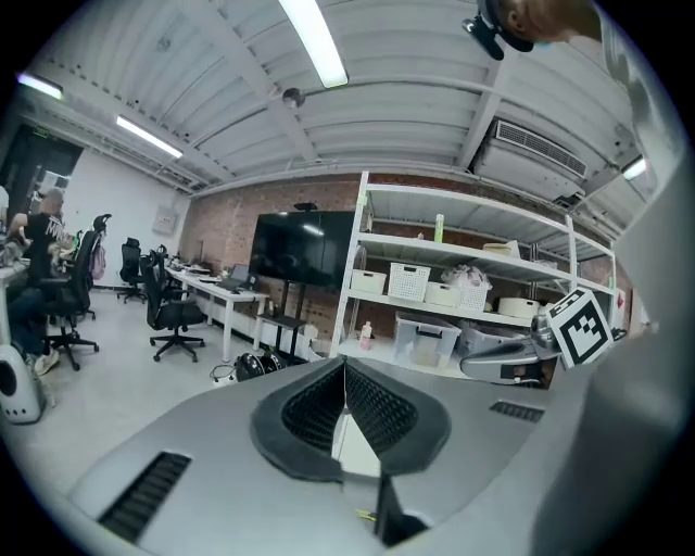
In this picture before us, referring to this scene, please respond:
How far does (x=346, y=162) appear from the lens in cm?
184.3

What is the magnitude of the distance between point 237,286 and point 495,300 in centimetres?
269.1

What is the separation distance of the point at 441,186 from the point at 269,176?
245.7 centimetres

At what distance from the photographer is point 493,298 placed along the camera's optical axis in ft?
4.545

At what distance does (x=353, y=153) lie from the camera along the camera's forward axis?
6.547ft

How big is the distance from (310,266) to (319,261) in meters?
0.110

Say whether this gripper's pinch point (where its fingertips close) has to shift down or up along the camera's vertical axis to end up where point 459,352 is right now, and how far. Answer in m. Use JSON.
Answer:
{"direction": "down", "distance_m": 0.605}

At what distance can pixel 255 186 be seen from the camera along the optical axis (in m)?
2.437

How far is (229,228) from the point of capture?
8.199 feet

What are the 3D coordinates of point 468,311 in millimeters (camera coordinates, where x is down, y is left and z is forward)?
(221, -849, 972)

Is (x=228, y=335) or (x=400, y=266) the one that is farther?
(x=228, y=335)

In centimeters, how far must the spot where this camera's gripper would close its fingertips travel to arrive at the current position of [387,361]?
108.6

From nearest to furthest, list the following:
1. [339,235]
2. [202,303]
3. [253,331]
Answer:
[339,235], [253,331], [202,303]

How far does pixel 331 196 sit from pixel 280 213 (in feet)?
2.453

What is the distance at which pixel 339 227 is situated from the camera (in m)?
1.416

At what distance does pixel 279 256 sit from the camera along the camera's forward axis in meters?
1.602

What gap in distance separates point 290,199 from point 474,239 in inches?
95.65

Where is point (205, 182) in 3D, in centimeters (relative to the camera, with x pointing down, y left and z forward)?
(-223.7, 324.7, 276.2)

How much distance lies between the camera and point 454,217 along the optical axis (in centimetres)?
133.9

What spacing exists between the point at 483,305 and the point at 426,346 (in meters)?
0.548

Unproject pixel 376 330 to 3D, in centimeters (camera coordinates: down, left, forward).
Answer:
(56.2, -32.8, 172.5)

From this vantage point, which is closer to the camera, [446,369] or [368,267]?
[446,369]

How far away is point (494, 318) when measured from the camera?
0.907 meters

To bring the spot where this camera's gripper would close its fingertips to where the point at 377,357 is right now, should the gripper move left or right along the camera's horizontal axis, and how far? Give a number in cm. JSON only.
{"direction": "right", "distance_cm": 20.9}

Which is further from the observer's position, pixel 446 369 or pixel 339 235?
pixel 339 235

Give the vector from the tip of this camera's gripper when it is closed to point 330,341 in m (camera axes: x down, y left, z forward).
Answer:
(0.692, 0.194, 1.769)

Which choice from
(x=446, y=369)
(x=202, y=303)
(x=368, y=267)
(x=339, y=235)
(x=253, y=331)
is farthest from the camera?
(x=202, y=303)
